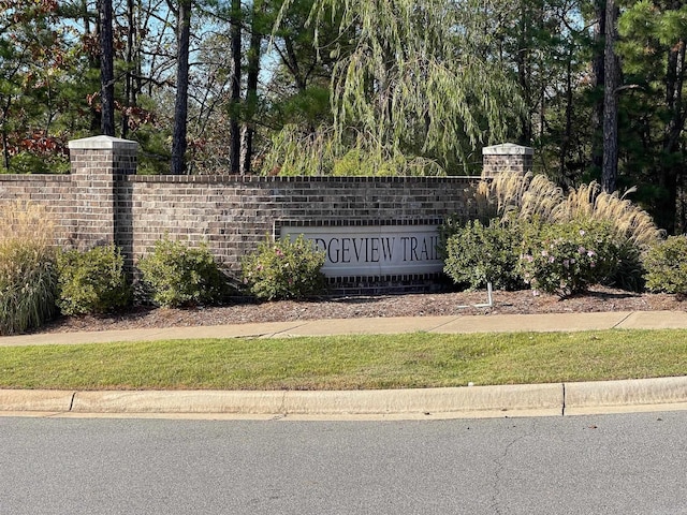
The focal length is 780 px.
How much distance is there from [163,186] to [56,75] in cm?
1096

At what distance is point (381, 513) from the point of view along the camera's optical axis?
4.58m

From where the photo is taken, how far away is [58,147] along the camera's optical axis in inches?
861

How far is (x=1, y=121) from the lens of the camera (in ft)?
72.6

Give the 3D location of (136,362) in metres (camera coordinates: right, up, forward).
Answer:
(-2.14, -1.08, 8.06)

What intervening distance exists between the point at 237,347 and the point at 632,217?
7778mm

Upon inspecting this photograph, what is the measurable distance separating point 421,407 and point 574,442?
4.77 feet

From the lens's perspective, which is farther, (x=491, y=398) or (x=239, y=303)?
(x=239, y=303)

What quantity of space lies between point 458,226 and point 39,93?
14412 mm

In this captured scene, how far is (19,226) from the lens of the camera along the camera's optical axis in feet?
37.7

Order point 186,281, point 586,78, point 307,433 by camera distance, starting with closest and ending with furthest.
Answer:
point 307,433
point 186,281
point 586,78

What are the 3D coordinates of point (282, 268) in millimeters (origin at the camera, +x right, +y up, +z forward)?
(-880, -164, 11289)

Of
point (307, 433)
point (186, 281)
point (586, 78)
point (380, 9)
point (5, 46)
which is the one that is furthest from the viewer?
point (586, 78)

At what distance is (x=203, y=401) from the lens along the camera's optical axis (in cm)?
697

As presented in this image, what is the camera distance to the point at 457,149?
1628 cm

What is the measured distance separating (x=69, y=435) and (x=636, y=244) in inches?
380

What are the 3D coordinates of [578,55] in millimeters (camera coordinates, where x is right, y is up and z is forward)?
(7368, 6357, 24438)

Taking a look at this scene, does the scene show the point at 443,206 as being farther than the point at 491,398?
Yes

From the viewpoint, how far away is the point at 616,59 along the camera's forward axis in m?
23.3

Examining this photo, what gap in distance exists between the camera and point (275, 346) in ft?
28.2

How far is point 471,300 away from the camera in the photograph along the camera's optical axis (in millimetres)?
11367

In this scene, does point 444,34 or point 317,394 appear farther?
point 444,34

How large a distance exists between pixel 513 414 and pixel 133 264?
7409mm
